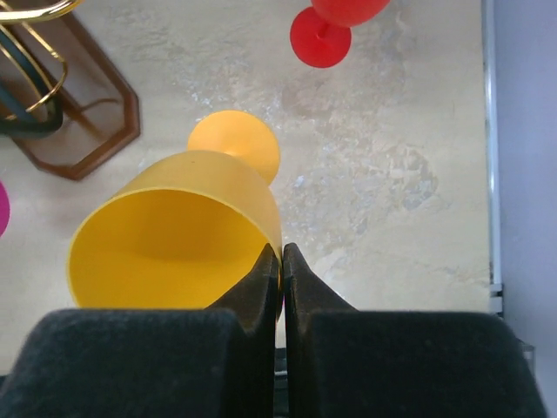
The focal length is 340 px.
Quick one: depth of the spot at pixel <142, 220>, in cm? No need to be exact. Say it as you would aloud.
sixteen centimetres
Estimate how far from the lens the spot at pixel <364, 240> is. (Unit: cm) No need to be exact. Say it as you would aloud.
forty-three centimetres
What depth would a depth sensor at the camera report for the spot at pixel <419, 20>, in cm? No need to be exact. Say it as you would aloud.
forty-two centimetres
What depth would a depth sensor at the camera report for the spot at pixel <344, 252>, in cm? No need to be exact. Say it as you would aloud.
forty-three centimetres
